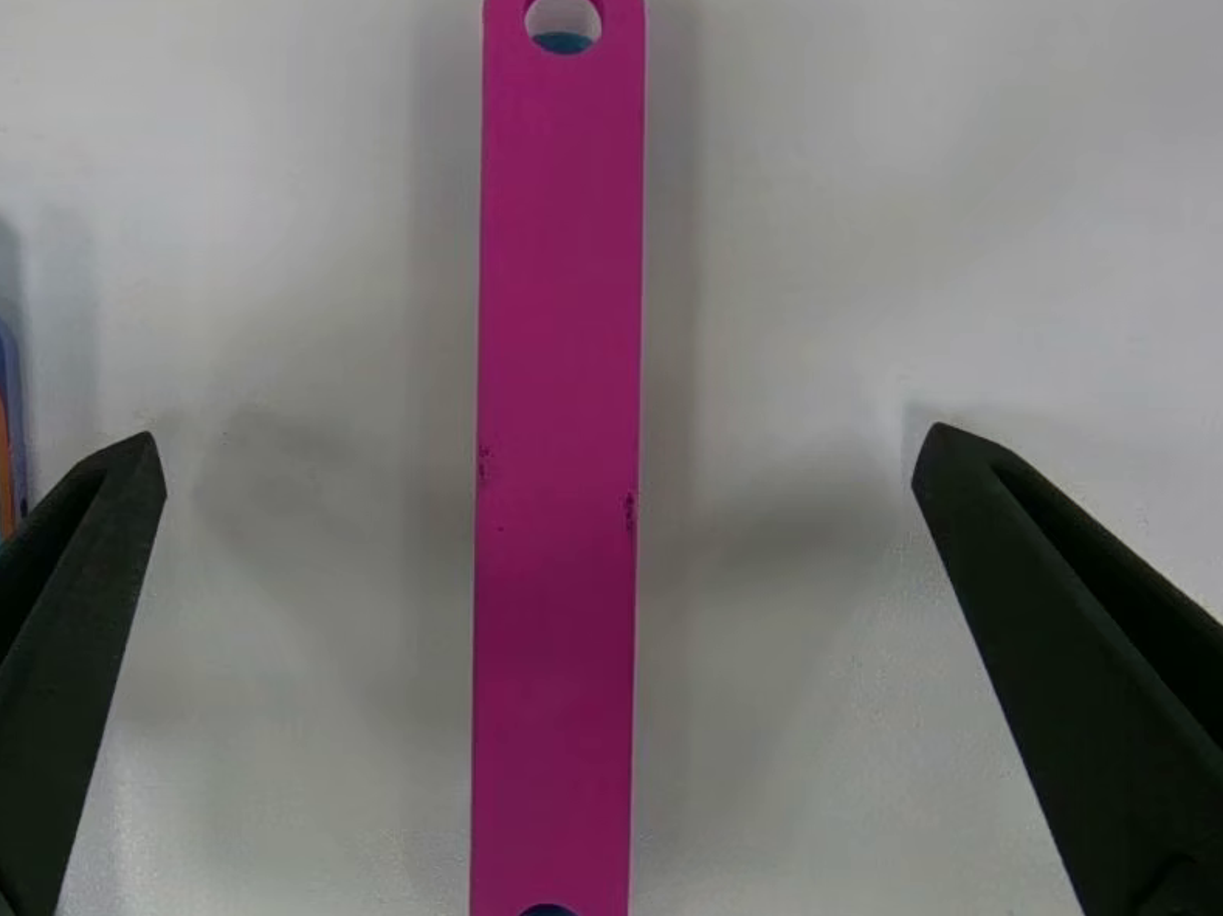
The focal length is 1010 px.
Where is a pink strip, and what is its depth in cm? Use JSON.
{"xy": [557, 481], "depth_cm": 12.1}
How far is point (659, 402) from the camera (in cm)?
13.1
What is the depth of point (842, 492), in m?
0.130
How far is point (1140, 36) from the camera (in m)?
0.128
